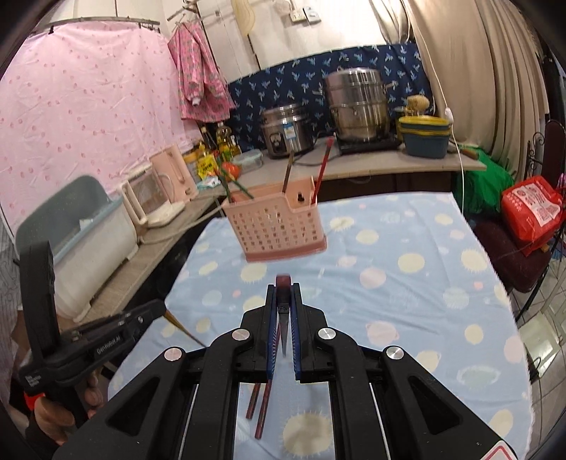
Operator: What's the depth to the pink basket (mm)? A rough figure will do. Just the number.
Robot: 431
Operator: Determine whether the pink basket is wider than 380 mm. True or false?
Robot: False
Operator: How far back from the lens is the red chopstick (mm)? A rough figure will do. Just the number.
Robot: 219
